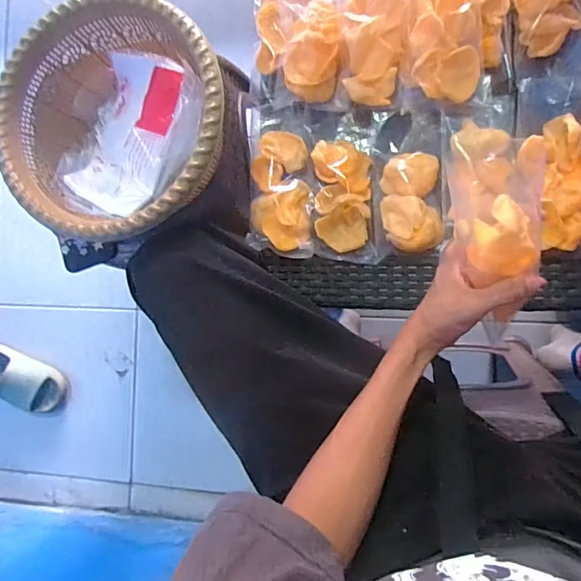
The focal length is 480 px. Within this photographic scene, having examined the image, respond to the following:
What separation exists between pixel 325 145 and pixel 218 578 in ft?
1.466

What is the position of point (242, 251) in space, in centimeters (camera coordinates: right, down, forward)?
(-5.4, -4.9, 57.1)

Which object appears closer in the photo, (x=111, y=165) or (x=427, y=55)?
(x=427, y=55)

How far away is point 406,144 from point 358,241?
0.450 feet

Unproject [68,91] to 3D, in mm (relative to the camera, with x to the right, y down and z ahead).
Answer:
(-277, -253, 604)

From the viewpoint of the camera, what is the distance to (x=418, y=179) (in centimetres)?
54.8

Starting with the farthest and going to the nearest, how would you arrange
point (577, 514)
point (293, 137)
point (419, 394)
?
1. point (293, 137)
2. point (419, 394)
3. point (577, 514)

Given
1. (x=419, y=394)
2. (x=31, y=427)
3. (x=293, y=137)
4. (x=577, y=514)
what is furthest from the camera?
(x=31, y=427)

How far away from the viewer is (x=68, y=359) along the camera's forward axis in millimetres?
1167

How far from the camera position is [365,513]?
1.369 ft

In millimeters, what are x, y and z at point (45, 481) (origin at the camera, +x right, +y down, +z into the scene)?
(-581, 453, 1212)

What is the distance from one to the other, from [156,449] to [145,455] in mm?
26

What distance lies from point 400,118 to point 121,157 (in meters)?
0.353

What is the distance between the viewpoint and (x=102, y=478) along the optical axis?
3.822 ft

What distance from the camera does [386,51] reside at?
526mm

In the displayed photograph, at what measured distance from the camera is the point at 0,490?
1.229 m

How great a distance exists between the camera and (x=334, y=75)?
22.34 inches

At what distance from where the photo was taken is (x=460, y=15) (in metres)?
0.500

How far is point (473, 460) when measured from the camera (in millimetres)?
461

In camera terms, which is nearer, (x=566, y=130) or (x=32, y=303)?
(x=566, y=130)

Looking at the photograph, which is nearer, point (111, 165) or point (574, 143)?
point (574, 143)

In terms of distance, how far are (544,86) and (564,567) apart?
1.602 ft

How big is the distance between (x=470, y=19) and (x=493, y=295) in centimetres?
32.7
